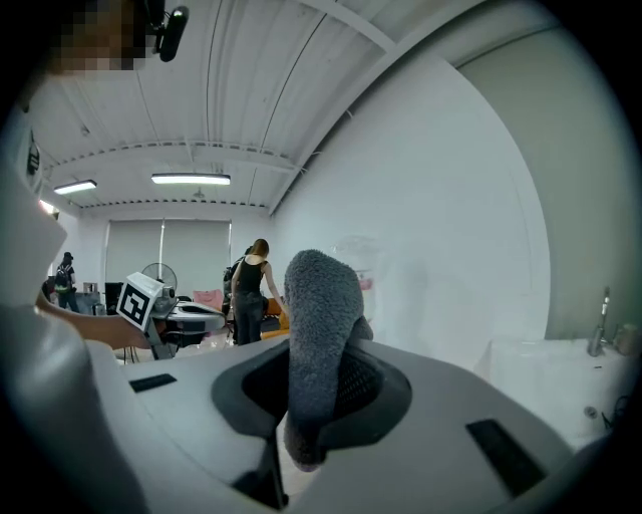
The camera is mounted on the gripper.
more distant: the spot at pixel <322, 240> or the spot at pixel <219, 245>	the spot at pixel <219, 245>
more distant: the spot at pixel <329, 203> or the spot at pixel <393, 316>	the spot at pixel <329, 203>
more distant: the spot at pixel <236, 206> or the spot at pixel <349, 140>	the spot at pixel <236, 206>
the spot at pixel <456, 313> distance from lens	0.57 metres
